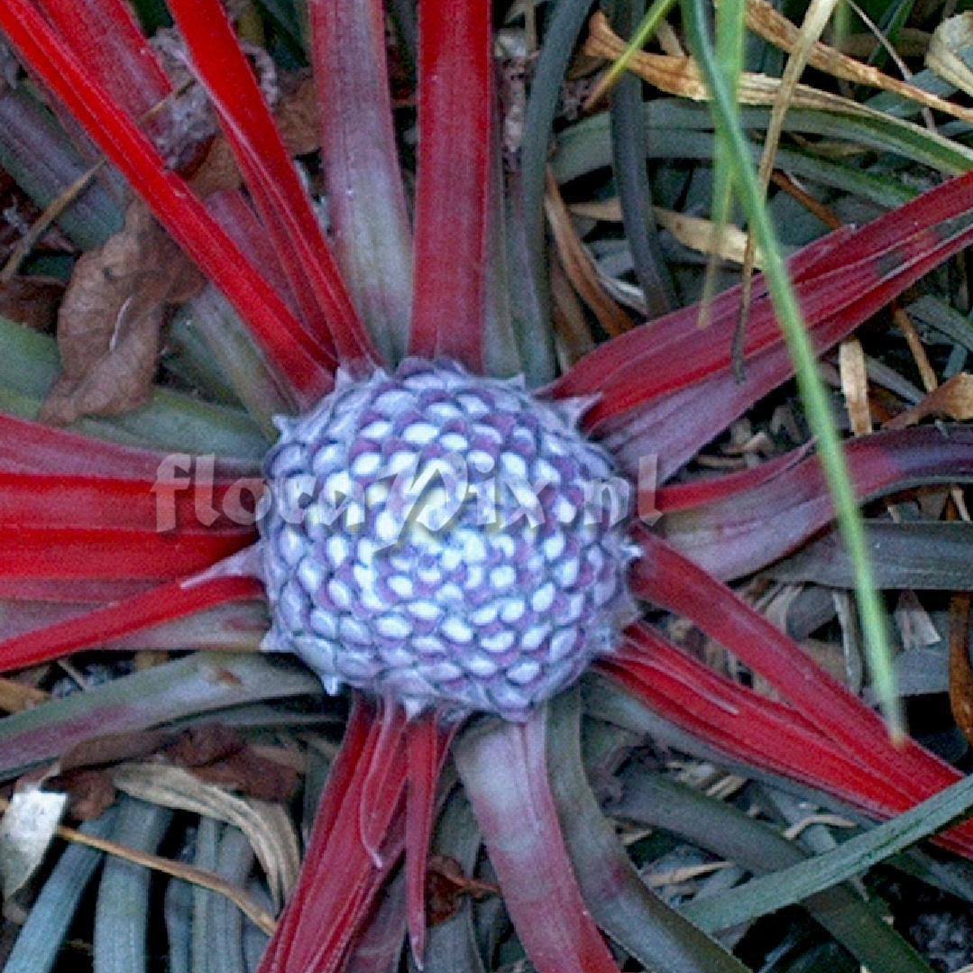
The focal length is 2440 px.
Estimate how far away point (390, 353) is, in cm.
50.6
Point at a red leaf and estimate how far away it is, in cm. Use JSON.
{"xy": [884, 757], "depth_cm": 47.2}
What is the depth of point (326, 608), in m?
0.470
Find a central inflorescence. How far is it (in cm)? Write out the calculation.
Position in the image: (444, 542)
Opposite edges: (267, 484), (631, 607)
Apparent size = √((631 − 267)² + (607 − 484)²) = 384 px
True size ≈ 7.4 cm
Depth = focal length × true size / apparent size = 2440 × 7.4 / 384 = 47.0 cm
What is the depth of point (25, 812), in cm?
50.2
